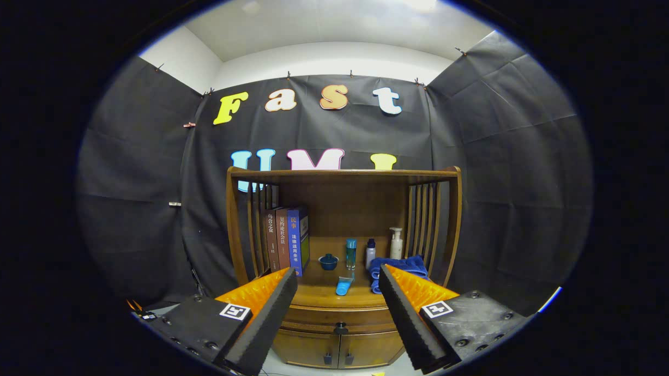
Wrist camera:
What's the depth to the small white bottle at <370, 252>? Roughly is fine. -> 60 cm
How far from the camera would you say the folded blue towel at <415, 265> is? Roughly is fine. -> 47 cm
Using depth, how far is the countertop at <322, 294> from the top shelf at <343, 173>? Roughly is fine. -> 39 cm
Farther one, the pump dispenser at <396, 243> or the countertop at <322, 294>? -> the pump dispenser
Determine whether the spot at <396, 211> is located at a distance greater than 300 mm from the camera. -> yes
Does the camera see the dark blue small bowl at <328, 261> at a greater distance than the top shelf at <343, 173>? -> yes
